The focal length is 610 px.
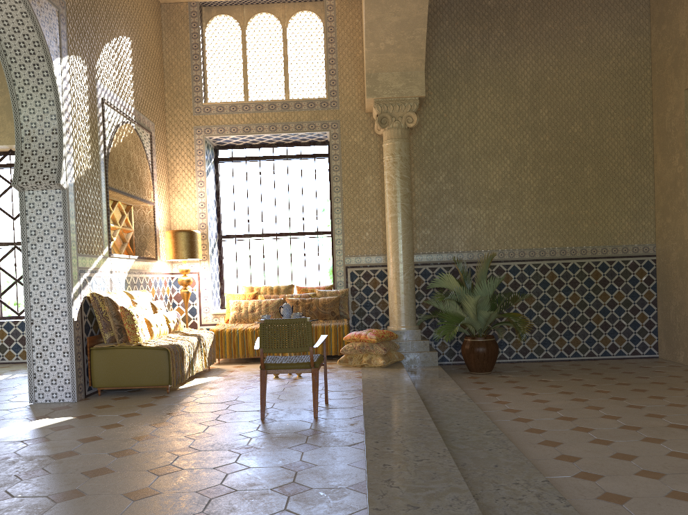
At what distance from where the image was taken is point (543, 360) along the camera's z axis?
44.8 feet

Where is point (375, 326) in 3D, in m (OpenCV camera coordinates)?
(0.70, 1.56, 13.77)

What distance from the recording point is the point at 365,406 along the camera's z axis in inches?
308

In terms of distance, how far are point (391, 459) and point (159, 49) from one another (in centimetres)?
1145

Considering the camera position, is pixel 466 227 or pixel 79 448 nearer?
pixel 79 448

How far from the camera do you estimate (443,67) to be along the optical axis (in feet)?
45.7

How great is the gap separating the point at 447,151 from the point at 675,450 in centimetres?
862

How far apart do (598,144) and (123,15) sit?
33.3ft

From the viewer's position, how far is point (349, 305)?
45.3ft

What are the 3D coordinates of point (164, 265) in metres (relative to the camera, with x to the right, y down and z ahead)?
(-3.89, 0.17, 13.37)

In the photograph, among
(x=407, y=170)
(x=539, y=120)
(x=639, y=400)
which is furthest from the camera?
(x=539, y=120)

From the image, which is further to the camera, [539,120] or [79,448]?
[539,120]

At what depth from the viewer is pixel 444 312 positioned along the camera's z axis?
1295cm

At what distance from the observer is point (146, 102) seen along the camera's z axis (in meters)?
12.8

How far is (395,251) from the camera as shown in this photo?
42.4 ft

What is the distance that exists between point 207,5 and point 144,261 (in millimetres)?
6247

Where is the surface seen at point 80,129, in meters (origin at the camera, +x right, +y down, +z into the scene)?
(-4.06, -1.96, 9.61)

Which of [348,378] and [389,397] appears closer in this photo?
[389,397]

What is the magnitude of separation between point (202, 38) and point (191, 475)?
1152cm

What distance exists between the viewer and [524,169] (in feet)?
45.3

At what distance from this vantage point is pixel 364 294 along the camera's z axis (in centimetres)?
1379

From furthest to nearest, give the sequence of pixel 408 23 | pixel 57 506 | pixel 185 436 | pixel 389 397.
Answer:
pixel 408 23
pixel 389 397
pixel 185 436
pixel 57 506

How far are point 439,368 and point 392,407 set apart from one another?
458cm
